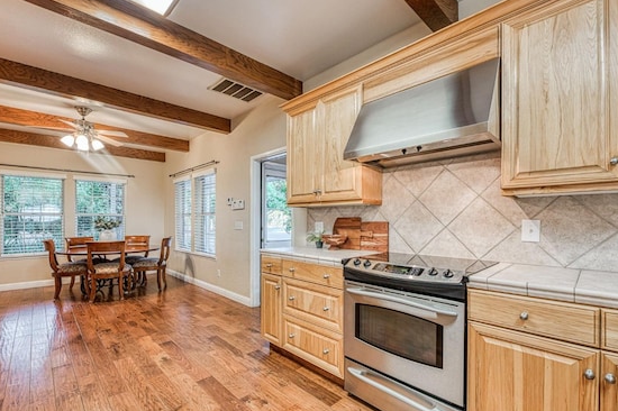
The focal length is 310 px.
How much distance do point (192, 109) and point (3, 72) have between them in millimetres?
1910

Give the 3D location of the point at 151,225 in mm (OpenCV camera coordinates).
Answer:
(-3449, 427, 6895)

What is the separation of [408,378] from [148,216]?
6546mm

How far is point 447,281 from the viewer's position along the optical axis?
5.19ft

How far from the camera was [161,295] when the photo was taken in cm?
490

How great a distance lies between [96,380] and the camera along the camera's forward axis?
2.38 m

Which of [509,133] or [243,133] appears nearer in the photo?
[509,133]

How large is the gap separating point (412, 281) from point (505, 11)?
1528 millimetres

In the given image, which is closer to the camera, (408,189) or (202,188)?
(408,189)

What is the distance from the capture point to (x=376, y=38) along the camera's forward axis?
263cm

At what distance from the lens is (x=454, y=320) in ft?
5.17

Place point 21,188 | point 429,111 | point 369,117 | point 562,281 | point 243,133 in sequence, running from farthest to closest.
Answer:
point 21,188 > point 243,133 > point 369,117 > point 429,111 > point 562,281

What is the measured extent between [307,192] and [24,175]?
568 cm

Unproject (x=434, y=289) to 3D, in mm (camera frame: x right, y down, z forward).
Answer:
(660, 439, 1629)

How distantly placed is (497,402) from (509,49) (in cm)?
177

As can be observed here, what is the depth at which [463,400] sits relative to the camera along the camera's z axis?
1567 mm

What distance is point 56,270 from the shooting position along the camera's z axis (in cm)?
476

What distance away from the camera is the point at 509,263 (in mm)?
1876

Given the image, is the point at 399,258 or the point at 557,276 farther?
the point at 399,258

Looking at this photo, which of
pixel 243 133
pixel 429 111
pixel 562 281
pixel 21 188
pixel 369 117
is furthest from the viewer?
pixel 21 188

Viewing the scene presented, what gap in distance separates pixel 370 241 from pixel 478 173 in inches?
39.9

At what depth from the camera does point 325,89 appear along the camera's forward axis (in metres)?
2.59

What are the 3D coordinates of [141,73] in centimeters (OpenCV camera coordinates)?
(-178, -141, 334)
